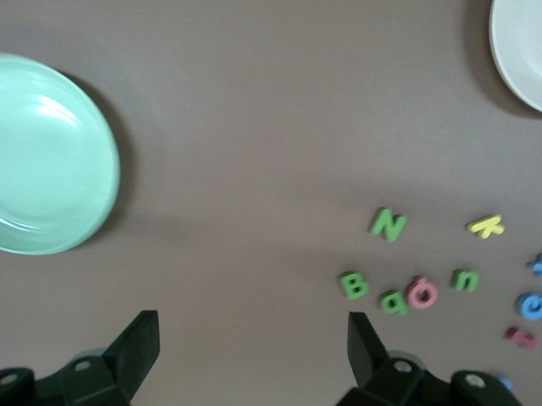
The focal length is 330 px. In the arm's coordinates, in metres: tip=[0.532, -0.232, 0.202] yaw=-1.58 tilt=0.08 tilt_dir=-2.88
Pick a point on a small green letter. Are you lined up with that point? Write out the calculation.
Small green letter: at (354, 287)
Where the gripper would land: (260, 230)
Offset right in the picture ~ 0.109 m
Offset up in the picture ~ -0.070 m
Picture right, in the arm's axes = (cos(yaw), sin(yaw)) = (cos(-1.58), sin(-1.58)) = (-0.009, -1.000)
Picture up, in the arm's axes = (-sin(yaw), cos(yaw)) = (1.000, -0.009)
Move = offset right * picture right + offset up * picture up = 0.109 * (-0.009, -1.000) + (-0.070) * (1.000, -0.009) = (-0.071, -0.108) m
Goal = tip + move = (0.532, -0.232) + (-0.071, -0.108) = (0.461, -0.340) m
Distance to move = sqrt((-0.071)**2 + (-0.108)**2) = 0.129 m
Lined up (within 0.02 m)? 0.129 >= 0.02, so no
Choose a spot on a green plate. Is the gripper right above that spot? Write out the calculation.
Green plate: at (59, 156)
Where the gripper would land: (260, 230)
Offset right in the picture ~ -0.213 m
Offset up in the picture ~ 0.088 m
Picture right, in the arm's axes = (cos(yaw), sin(yaw)) = (cos(-1.58), sin(-1.58)) = (-0.009, -1.000)
Picture up, in the arm's axes = (-sin(yaw), cos(yaw)) = (1.000, -0.009)
Move = offset right * picture right + offset up * picture up = -0.213 * (-0.009, -1.000) + 0.088 * (1.000, -0.009) = (0.090, 0.212) m
Goal = tip + move = (0.532, -0.232) + (0.090, 0.212) = (0.622, -0.020) m
Distance to move = sqrt(0.090**2 + 0.212**2) = 0.230 m
Lined up (within 0.02 m)? 0.230 >= 0.02, so no
